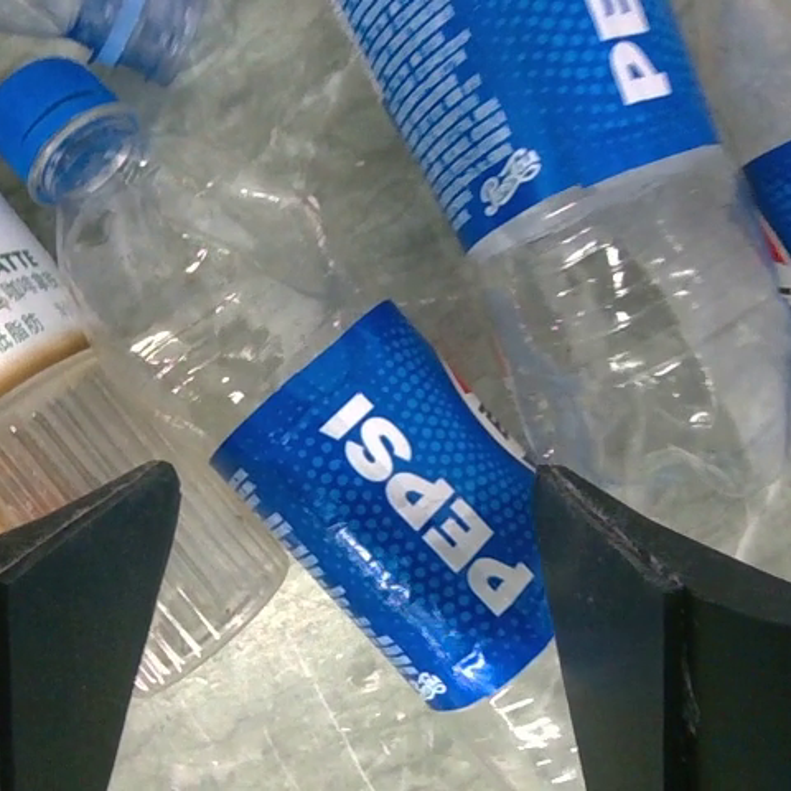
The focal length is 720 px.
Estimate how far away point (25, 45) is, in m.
0.192
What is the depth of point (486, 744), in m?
0.217
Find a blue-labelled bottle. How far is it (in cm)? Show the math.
Position in the image: (289, 369)
Opposite edges: (233, 485), (410, 325)
Apparent size = √((410 - 233)² + (485 - 325)²) = 239 px
Actual size ≈ 5.2 cm
Depth = focal length · actual size / apparent size = 720 · 5.2 / 239 = 15.7 cm
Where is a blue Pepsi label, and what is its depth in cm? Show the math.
Position in the image: (386, 482)
Opposite edges: (295, 375), (538, 653)
Apparent size = √((538 - 295)² + (653 - 375)²) = 369 px
Actual size ≈ 7.5 cm
Depth = focal length · actual size / apparent size = 720 · 7.5 / 369 = 14.6 cm
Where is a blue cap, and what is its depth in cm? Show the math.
Position in the image: (51, 91)
Opposite edges: (14, 74), (61, 129)
Apparent size = √((61 - 14)² + (129 - 74)²) = 72 px
Actual size ≈ 1.7 cm
Depth = focal length · actual size / apparent size = 720 · 1.7 / 72 = 17.0 cm
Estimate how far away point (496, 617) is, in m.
0.146
